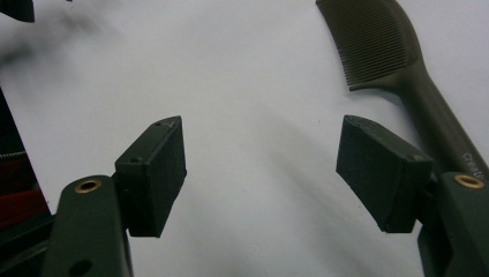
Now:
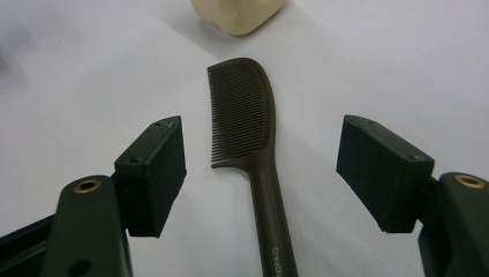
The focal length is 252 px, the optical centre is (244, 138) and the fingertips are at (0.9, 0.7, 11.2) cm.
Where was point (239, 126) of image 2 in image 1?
[371, 49]
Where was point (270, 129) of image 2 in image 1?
[414, 46]
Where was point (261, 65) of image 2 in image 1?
out of view
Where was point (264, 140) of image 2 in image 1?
[410, 57]
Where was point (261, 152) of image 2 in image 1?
[408, 70]
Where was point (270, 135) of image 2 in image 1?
[416, 52]
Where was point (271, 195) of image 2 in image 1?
[437, 108]
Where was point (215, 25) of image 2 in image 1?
out of view
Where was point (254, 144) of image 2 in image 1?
[396, 64]
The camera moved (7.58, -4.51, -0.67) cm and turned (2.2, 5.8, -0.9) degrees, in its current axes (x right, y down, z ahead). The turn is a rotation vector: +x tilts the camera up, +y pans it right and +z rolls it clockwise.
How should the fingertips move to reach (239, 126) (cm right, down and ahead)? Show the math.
Same point in image 1: (371, 49)
Lens distortion: small
With the camera's turn undone = (371, 49) rotated by (-2.2, -5.8, 0.9) degrees = (340, 65)
Disparity in x = 340 − 239 = 101 px
Pixels from centre = 340 − 244 = 96 px
Depth = (focal length × move right − pixels from centre × move ahead) / disparity = (252 × 7.58 − 96 × (-0.67)) / 101 = (1910.16 − (-64.32)) / 101 = 1974.48 / 101 = 19.5 cm
Right of the camera = (x − centre x) × depth / focal length = (239 − 244) × 19.5 / 252 = -0.4 cm
Down from the camera = (y − centre y) × depth / focal length = (126 − 138) × 19.5 / 252 = -0.9 cm
From the fingertips = (right, down, depth) − fingertips = (-0.4, -0.9, 19.5) − (0.9, 0.7, 11.2) = (-1.3, -1.6, 8.3) cm
Is that point where the fingertips would close? no
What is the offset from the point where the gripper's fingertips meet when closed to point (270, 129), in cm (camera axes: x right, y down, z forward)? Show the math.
Same point in image 1: (414, 46)
Lens distortion: small
With the camera's turn undone = (414, 46) rotated by (-2.2, -5.8, 0.9) degrees = (379, 64)
Disparity in x = 379 − 270 = 109 px
Pixels from centre = 379 − 244 = 135 px
Depth = (focal length × move right − pixels from centre × move ahead) / disparity = (252 × 7.58 − 135 × (-0.67)) / 109 = (1910.16 − (-90.45)) / 109 = 2000.61 / 109 = 18.4 cm
Right of the camera = (x − centre x) × depth / focal length = (270 − 244) × 18.4 / 252 = 1.9 cm
Down from the camera = (y − centre y) × depth / focal length = (129 − 138) × 18.4 / 252 = -0.7 cm
From the fingertips = (right, down, depth) − fingertips = (1.9, -0.7, 18.4) − (0.9, 0.7, 11.2) = (1.0, -1.4, 7.2) cm
Is that point where the fingertips would close? no
